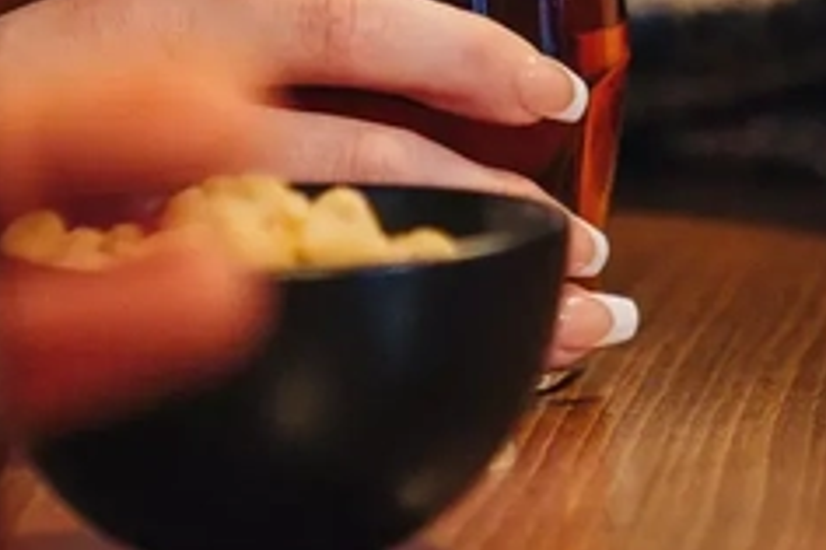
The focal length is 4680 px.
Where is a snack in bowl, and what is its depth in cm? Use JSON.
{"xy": [320, 376], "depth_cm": 70.7}
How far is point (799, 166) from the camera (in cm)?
115.1
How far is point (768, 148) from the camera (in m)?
1.16
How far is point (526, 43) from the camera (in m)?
0.84
